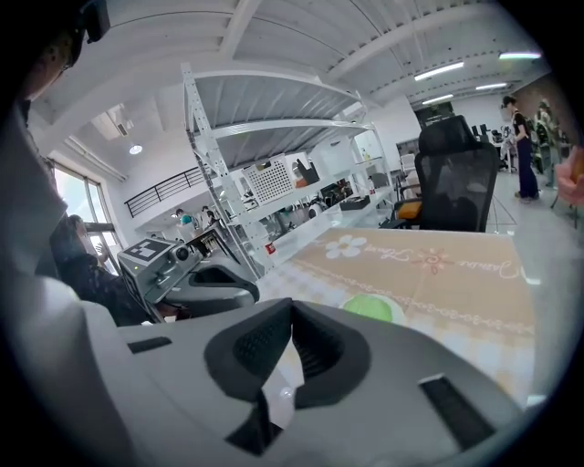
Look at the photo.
nearer to lens (the point at (391, 163) / the point at (340, 197)):
point at (340, 197)
estimated depth of the point at (397, 138) (feet):
12.5
point-to-point distance the point at (328, 251)–the point at (192, 139) (feet):
4.4
the point at (179, 187) depth from viewpoint (feet):
16.1
the point at (179, 187) to the point at (391, 163) dist (feet):
29.4
